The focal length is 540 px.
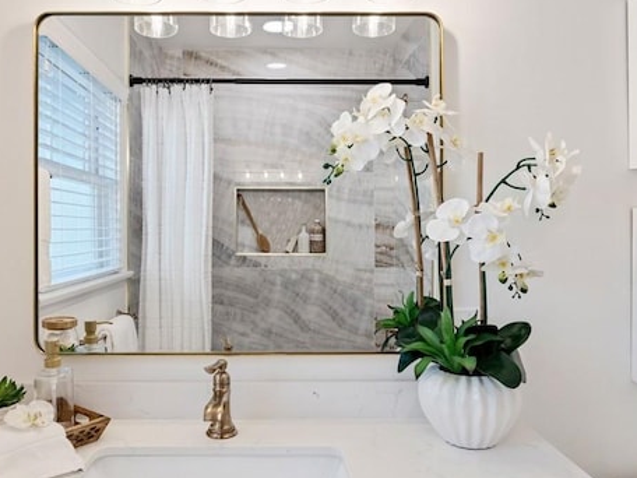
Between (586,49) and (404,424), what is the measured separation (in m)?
1.02

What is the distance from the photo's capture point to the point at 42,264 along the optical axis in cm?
129

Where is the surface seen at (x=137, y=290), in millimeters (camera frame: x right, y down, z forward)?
(-437, 122, 1298)

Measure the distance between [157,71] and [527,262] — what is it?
101cm

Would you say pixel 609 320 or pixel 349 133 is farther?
pixel 609 320

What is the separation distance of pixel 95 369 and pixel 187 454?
33 cm

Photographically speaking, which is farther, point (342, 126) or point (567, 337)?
point (567, 337)

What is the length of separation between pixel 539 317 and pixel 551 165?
0.43 metres

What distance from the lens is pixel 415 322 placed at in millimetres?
1236

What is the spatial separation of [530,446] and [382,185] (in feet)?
2.16

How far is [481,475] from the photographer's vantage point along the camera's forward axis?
1047 mm

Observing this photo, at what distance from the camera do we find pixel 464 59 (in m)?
1.34

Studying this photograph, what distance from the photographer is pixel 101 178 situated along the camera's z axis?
1299 mm

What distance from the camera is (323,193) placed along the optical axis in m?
1.31

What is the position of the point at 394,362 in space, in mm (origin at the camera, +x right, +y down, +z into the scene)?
(185, 301, 1345)

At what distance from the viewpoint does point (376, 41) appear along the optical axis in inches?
51.6

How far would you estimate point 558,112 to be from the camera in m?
1.36

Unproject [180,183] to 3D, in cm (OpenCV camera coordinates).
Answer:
(-33, -13, 129)

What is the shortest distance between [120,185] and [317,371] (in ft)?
2.16

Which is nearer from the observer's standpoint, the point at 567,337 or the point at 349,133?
the point at 349,133

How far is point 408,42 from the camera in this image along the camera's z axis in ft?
4.35
